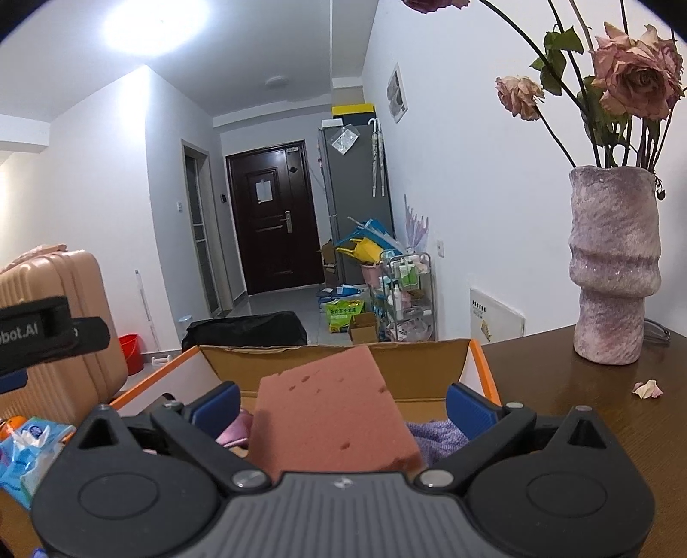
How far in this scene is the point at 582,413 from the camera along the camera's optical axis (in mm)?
70

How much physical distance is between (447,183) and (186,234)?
2.569 meters

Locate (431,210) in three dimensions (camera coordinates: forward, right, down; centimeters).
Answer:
(166.7, 48.2, -54.9)

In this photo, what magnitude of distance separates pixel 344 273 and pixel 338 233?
36.5cm

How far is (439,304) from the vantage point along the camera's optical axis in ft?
5.899

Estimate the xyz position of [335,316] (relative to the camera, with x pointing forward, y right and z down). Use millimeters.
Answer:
(2452, -66, 52)

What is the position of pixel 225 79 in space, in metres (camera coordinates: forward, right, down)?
(2.644, -1.304, -2.516)

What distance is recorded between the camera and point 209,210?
3.549 metres

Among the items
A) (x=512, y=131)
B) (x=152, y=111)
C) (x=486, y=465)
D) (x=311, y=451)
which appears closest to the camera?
(x=486, y=465)

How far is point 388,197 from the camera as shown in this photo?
2.704 meters

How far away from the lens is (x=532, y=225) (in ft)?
2.512

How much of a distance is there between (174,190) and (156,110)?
33.20 inches

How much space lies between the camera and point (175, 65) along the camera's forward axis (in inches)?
78.94

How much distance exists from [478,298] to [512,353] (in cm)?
89.2

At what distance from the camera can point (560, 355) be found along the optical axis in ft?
1.151

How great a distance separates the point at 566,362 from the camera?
0.331 metres

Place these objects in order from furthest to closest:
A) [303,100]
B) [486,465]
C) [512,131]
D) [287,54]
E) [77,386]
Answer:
[303,100]
[287,54]
[512,131]
[77,386]
[486,465]

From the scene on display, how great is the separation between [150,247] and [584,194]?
8.981 feet

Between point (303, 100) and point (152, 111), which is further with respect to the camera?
point (303, 100)

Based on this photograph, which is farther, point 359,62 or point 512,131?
point 359,62

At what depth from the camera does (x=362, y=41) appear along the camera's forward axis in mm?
2093

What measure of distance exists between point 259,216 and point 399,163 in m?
2.786

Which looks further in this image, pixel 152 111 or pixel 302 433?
pixel 152 111
